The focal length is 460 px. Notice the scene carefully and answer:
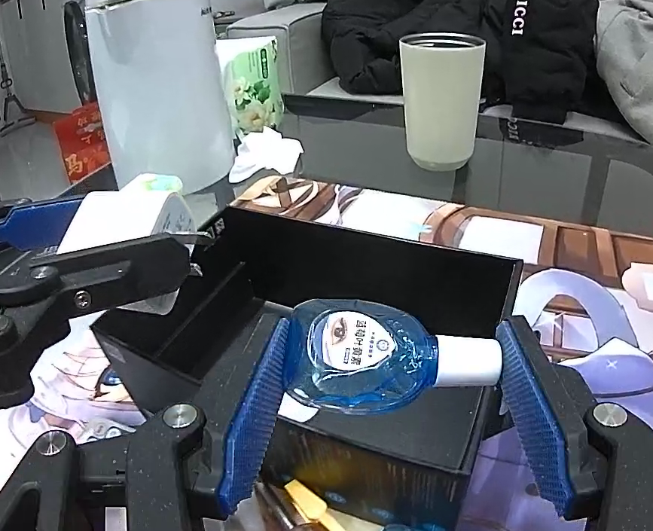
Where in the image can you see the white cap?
(471, 360)

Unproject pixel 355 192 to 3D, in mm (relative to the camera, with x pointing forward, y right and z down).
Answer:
(426, 26, -68)

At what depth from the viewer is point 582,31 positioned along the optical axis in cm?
65.3

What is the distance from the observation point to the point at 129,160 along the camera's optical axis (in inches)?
17.67

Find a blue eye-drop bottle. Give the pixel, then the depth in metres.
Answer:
(364, 353), 0.109 metres

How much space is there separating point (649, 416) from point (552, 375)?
179 millimetres

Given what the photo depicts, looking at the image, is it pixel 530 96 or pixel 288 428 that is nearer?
pixel 288 428

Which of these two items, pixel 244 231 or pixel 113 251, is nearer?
pixel 113 251

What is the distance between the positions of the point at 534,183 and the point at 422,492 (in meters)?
0.356

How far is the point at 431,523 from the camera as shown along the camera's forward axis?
0.161 metres

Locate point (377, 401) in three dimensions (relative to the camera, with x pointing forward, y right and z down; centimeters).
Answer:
(10.9, 1.2, 3.3)

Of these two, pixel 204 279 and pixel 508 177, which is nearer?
pixel 204 279

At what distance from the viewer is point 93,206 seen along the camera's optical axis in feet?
0.537

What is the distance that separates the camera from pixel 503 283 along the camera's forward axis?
8.57 inches

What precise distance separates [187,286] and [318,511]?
144 millimetres

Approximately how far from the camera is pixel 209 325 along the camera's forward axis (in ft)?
0.906

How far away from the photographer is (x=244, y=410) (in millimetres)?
87

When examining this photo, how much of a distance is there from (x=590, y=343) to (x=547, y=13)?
2.261ft

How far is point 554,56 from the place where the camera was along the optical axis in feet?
2.225
